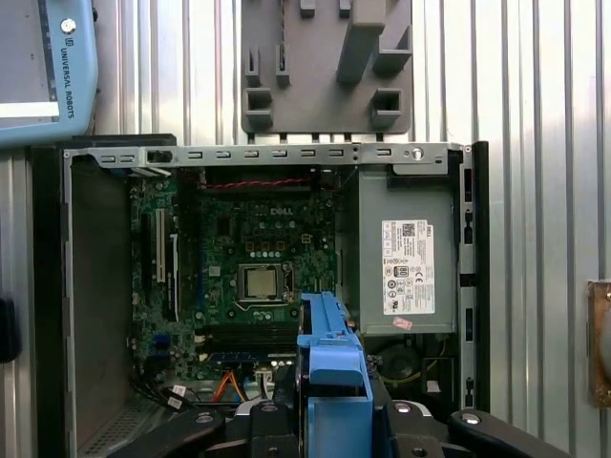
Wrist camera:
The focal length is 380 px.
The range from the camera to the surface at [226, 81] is 46.3cm.
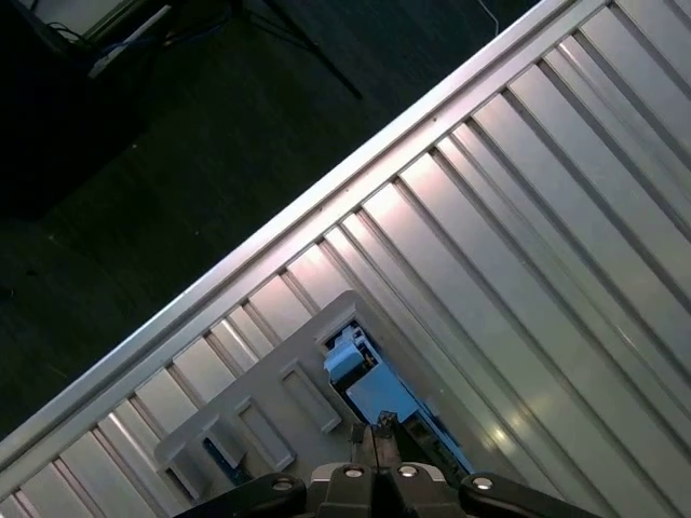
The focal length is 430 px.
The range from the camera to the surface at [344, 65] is 118.7cm.
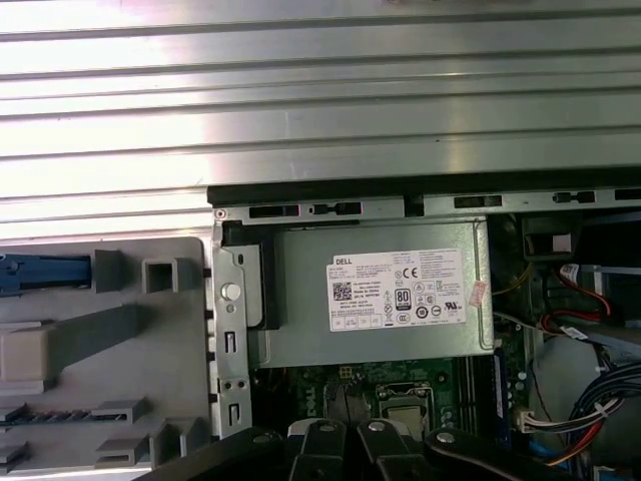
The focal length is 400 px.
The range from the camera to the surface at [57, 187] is 37.9cm.
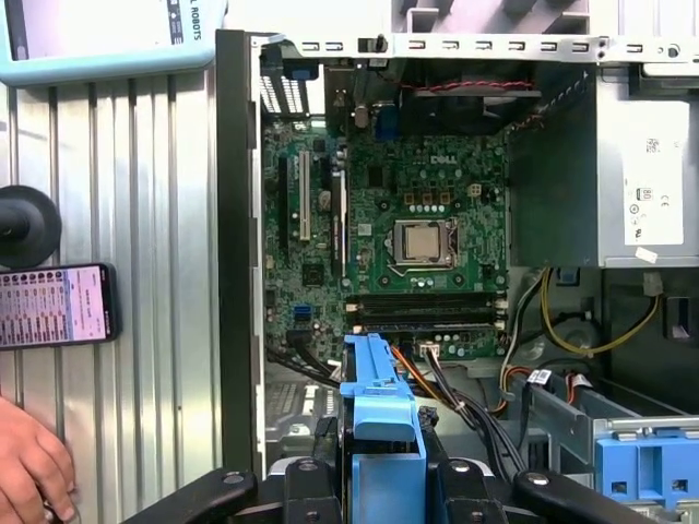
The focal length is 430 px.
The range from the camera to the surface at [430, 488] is 12.1cm.
